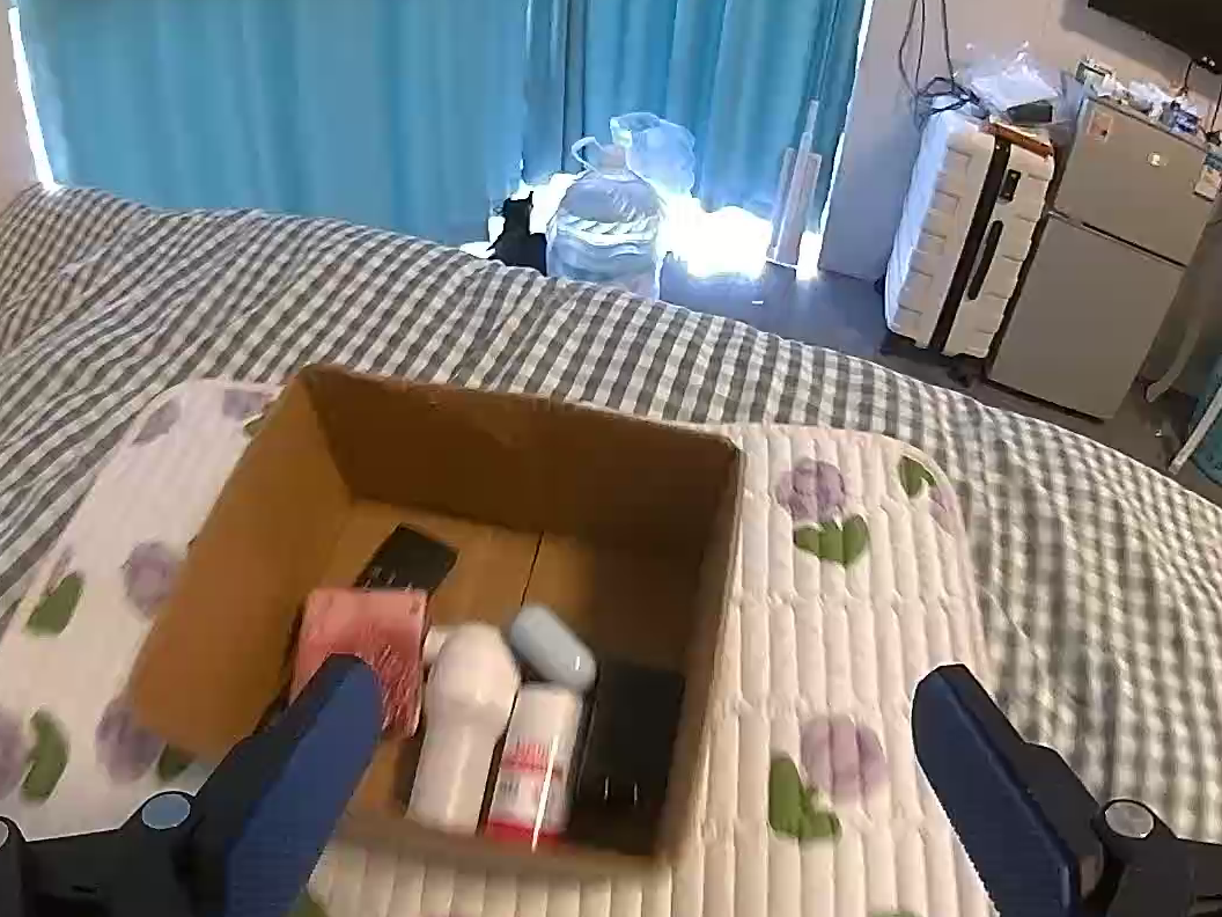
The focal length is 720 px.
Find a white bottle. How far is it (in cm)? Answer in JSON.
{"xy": [461, 720], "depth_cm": 29.1}
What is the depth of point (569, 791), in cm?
27.6
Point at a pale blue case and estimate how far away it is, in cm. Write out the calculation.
Location: (553, 645)
Endpoints: (515, 617), (588, 689)
Size in the image = √((588 - 515)² + (689 - 617)²) = 103 px
Real size ≈ 4.6 cm
Distance = focal length × real size / size in the image = 720 × 4.6 / 103 = 32.2 cm
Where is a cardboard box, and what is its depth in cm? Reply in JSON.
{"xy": [247, 547], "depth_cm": 28.3}
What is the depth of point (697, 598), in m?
0.353
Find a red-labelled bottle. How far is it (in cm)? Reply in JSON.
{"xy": [536, 761], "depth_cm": 27.7}
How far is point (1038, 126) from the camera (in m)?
1.239
